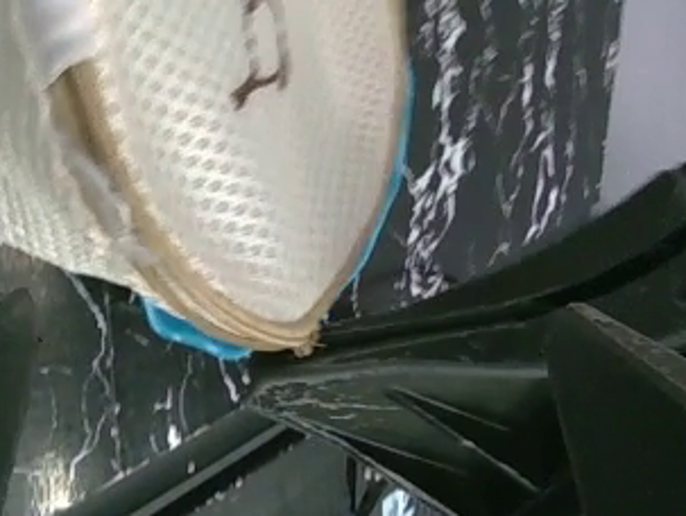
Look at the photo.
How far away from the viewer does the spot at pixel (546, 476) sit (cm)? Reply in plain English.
About 23.4 cm from the camera.

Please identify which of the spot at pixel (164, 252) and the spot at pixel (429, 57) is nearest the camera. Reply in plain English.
That's the spot at pixel (164, 252).

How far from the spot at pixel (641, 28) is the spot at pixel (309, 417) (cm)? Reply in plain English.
Around 61.7 cm, point to point.

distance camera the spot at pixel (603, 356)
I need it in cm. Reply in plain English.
Estimated at 12.3 cm.

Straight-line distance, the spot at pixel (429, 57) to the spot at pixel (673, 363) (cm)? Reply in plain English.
42.2 cm or so.

